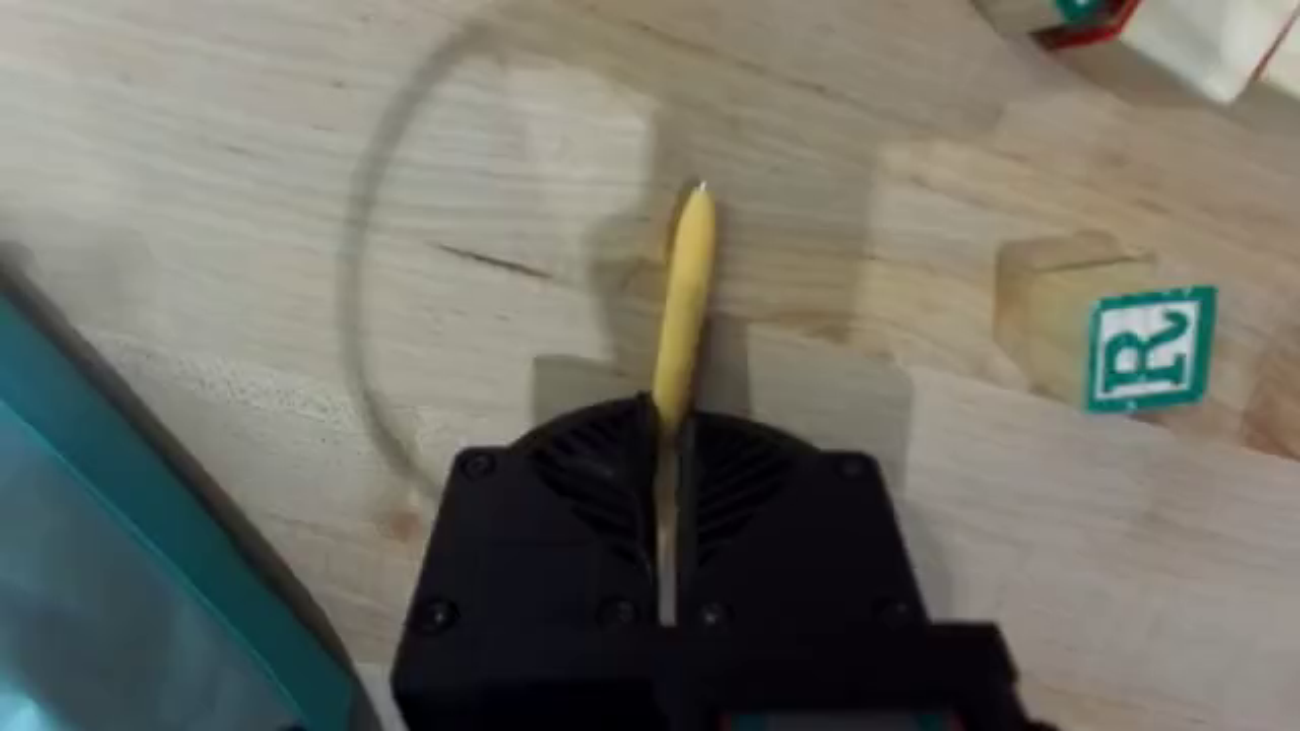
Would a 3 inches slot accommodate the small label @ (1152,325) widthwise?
Yes
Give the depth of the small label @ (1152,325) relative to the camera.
The z-distance from the camera to the small label @ (1152,325) is 6.9 inches.
